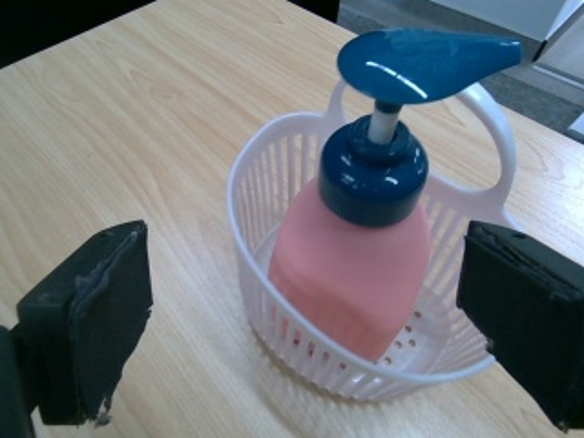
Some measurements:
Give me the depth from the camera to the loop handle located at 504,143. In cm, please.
approximately 14.7 centimetres
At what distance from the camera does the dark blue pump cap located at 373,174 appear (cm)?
approximately 13.1 centimetres
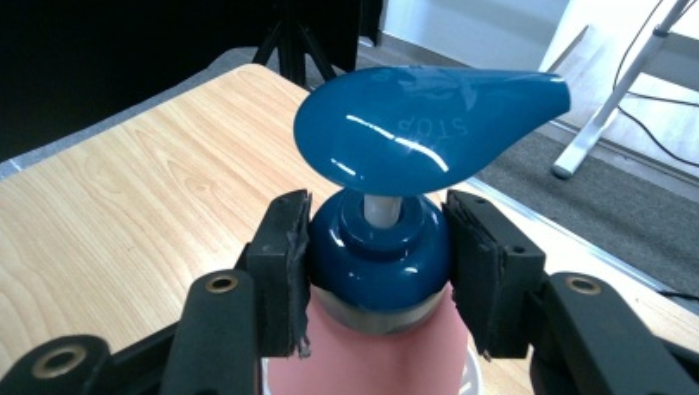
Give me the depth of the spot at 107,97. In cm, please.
approximately 103.6 centimetres
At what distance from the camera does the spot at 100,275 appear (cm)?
approximately 32.7 centimetres
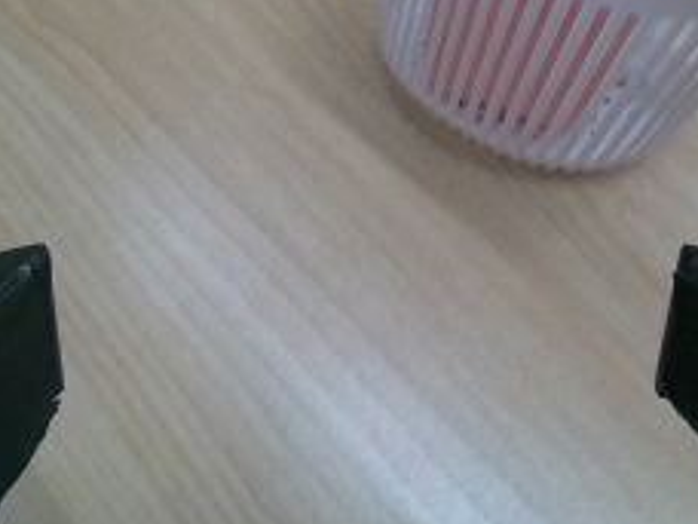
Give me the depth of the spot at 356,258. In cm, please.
approximately 22.5 centimetres
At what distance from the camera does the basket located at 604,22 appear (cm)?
approximately 17.5 centimetres
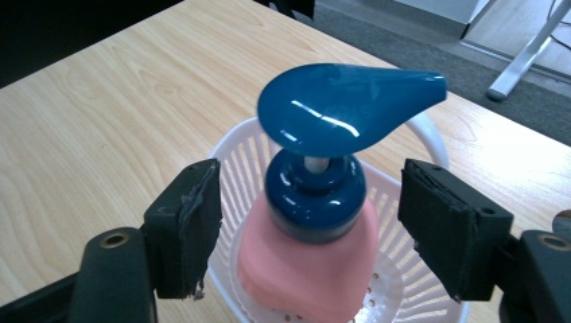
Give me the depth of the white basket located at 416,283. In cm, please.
approximately 18.9 centimetres
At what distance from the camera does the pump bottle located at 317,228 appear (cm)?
approximately 10.0 centimetres
